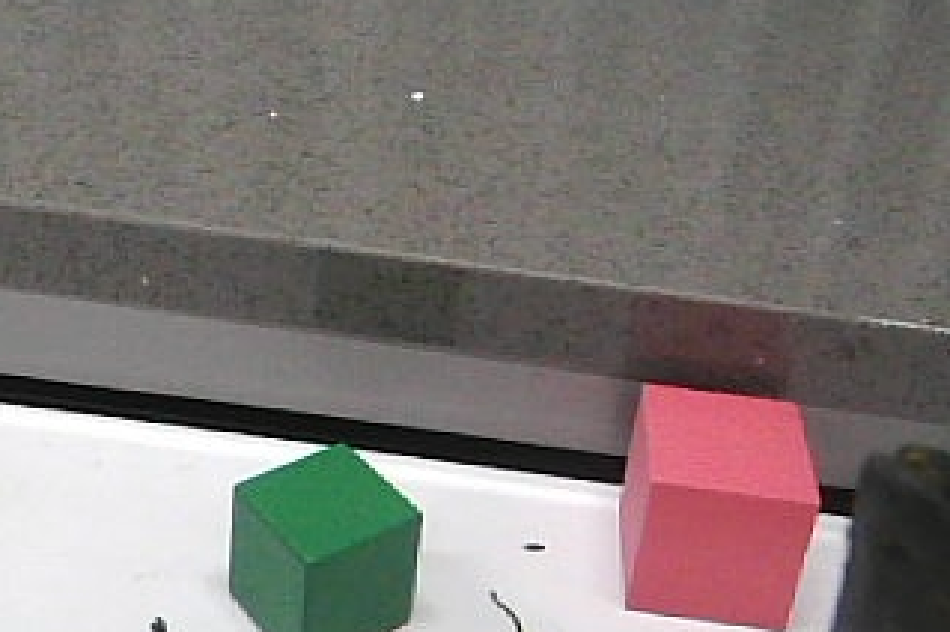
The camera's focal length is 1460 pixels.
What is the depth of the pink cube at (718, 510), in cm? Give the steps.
Real size ≈ 8.2 cm
Opposite edges: (704, 619), (734, 397)
Size in the image = √((734 − 704)² + (619 − 397)²) = 224 px
Distance = focal length × real size ÷ size in the image = 1460 × 8.2 ÷ 224 = 53.4 cm
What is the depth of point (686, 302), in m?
0.56
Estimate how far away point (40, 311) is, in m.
0.60
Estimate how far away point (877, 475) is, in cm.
10.5
